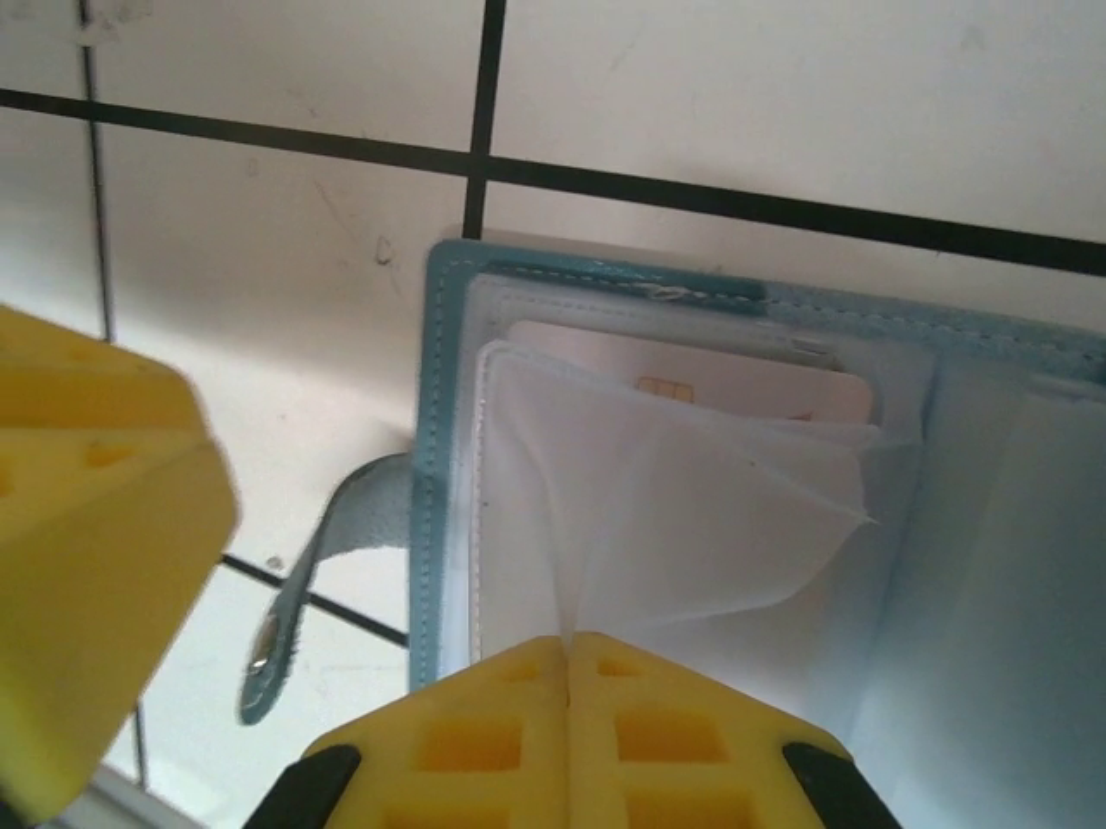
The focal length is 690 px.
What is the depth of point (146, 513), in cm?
7.6
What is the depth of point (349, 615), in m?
0.16
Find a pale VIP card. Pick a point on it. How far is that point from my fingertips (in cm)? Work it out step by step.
Where the fingertips would meet: pixel (567, 673), depth ≈ 9.3 cm
Pale VIP card: pixel (747, 387), depth ≈ 10.3 cm
Forward = object depth - fingertip depth = 10.3 - 9.3 = 1.0 cm
Right of the fingertips ≈ 2.7 cm
Down from the fingertips ≈ -4.0 cm
Straight-line distance = √(forward² + right² + down²) = √(1.0² + 2.7² + (-4.0)²) = 4.9 cm
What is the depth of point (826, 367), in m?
0.10
